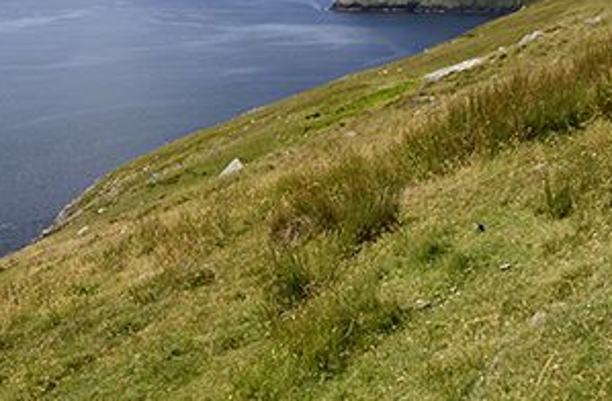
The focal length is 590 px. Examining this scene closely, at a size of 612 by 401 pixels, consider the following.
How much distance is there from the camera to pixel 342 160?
14.4 metres

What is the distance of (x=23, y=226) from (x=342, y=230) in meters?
57.8

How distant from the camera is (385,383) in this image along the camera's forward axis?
22.6 feet

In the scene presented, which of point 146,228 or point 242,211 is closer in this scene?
point 242,211

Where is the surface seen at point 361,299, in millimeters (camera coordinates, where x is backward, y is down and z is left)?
(-8356, 1320, -755)

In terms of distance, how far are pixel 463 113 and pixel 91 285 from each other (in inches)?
393

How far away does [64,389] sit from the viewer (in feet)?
32.5

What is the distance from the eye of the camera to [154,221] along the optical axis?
19.8 meters

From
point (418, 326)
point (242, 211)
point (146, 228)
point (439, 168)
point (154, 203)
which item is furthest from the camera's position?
point (154, 203)

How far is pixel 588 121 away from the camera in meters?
12.1

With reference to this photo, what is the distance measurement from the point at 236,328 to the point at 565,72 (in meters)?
9.60

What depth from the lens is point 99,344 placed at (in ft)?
36.5

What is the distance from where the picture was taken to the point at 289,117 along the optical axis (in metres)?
45.1

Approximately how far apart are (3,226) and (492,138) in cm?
5978

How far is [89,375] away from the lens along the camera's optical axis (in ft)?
33.0

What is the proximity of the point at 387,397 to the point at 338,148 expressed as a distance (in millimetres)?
15331

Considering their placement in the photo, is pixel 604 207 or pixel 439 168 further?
pixel 439 168

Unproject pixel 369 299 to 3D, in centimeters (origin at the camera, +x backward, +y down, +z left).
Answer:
(-832, 131, -86)

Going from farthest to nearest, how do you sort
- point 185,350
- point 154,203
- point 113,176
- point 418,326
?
point 113,176 → point 154,203 → point 185,350 → point 418,326

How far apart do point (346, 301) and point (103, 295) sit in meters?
7.38

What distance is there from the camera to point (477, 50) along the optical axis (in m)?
47.9

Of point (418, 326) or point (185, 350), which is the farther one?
point (185, 350)

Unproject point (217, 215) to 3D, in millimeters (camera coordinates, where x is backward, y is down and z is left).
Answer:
(-16192, 344, 2400)
